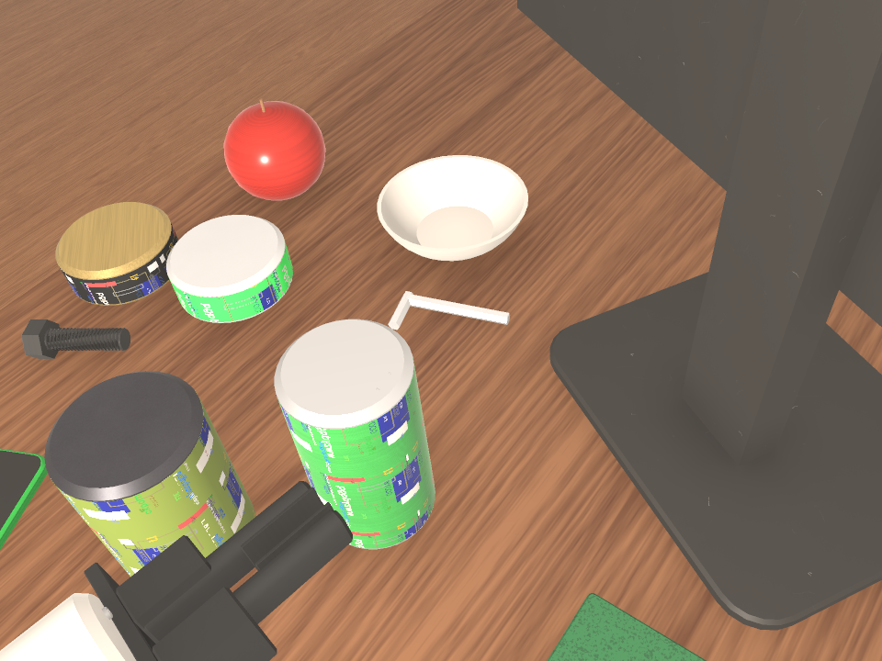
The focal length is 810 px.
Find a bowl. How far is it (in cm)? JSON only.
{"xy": [453, 207], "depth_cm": 63.3}
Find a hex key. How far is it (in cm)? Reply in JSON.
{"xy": [445, 308], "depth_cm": 55.7}
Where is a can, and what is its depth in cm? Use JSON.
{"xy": [146, 468], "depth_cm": 36.0}
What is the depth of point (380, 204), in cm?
59.6
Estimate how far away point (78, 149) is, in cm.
210.9
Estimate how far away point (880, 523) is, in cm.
42.0
